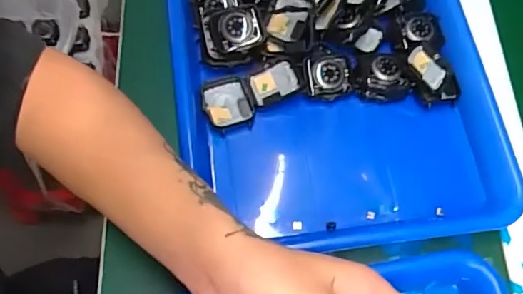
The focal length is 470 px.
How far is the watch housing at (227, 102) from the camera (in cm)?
38.0
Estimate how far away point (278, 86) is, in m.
0.382
